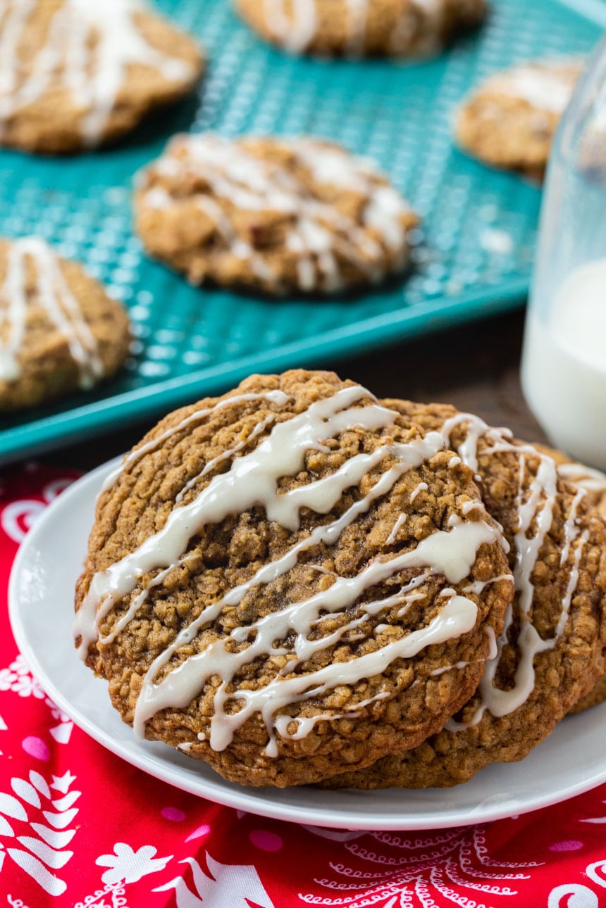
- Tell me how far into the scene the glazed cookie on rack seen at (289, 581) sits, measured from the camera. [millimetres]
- About 338 millimetres.
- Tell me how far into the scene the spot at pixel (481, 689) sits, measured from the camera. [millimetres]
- About 339 millimetres.
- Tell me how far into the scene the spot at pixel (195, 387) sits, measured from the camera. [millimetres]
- About 468 millimetres.
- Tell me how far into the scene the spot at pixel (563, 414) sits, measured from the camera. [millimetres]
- About 457 millimetres.
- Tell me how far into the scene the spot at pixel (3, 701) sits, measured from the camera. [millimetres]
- About 380 millimetres.
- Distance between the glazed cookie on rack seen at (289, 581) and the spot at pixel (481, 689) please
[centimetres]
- About 4.6 centimetres.
